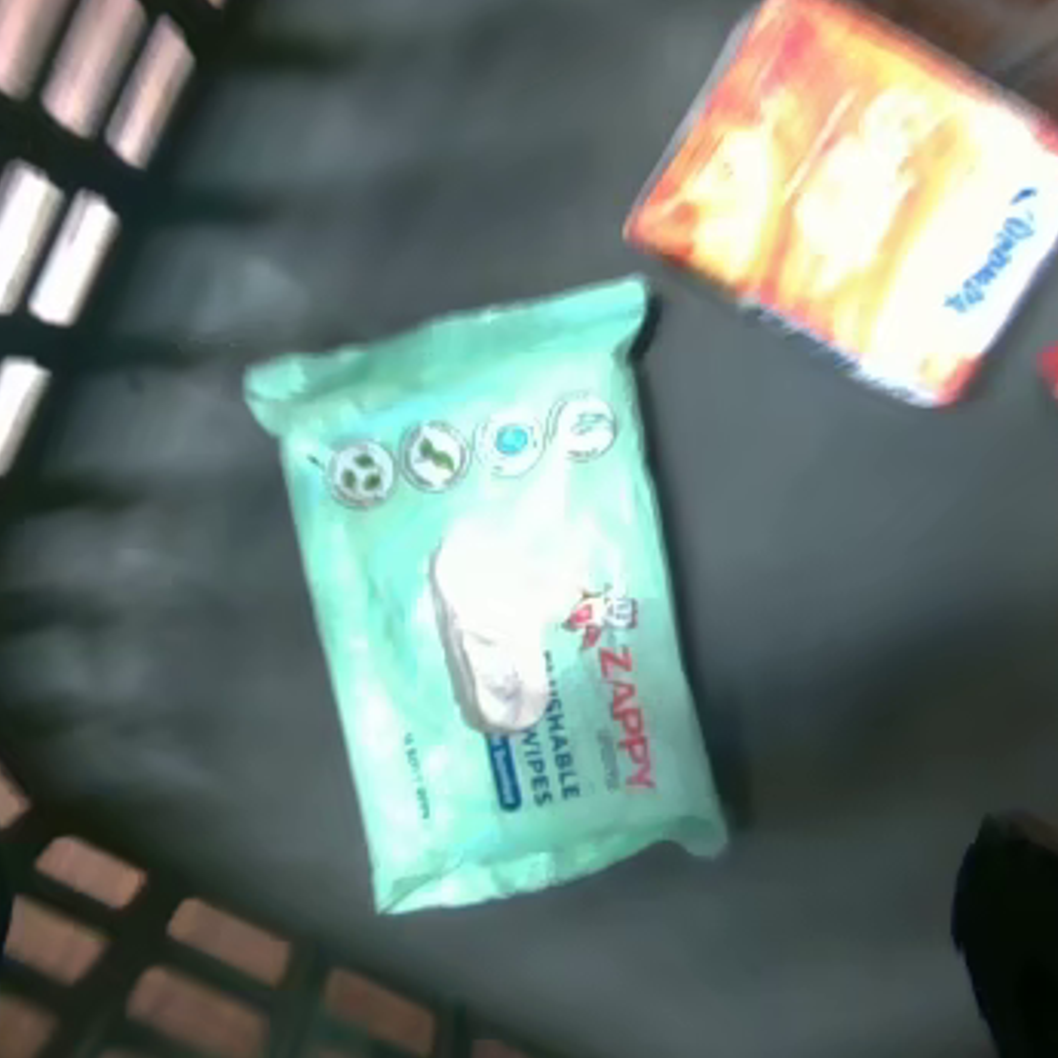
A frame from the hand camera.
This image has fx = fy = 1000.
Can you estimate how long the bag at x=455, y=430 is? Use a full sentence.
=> A ruler laid along the bag at x=455, y=430 would read about 122 millimeters.
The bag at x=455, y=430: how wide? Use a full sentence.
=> The bag at x=455, y=430 measures 73 millimeters across.
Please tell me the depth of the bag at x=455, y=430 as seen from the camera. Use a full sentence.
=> The camera sees the bag at x=455, y=430 at a depth of 205 millimeters.
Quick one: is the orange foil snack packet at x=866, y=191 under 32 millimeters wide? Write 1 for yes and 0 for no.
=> 0
